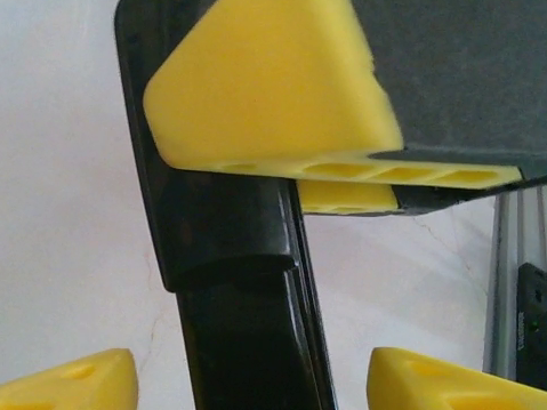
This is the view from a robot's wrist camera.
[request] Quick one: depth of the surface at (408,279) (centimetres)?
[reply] 40.2
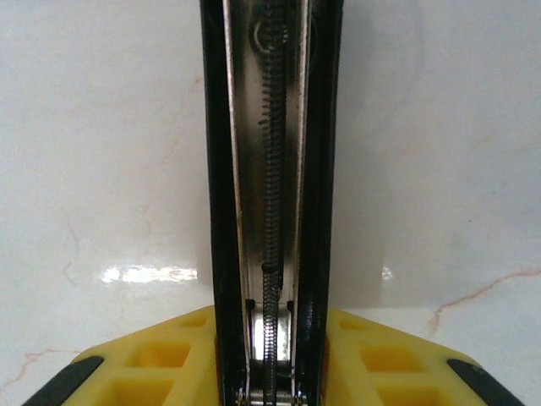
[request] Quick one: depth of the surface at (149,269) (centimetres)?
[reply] 10.0
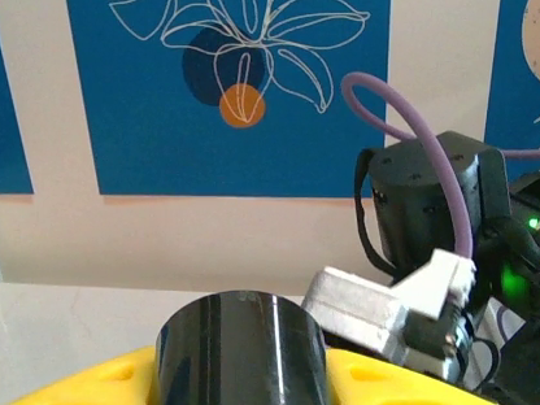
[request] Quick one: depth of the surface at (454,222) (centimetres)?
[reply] 25.0
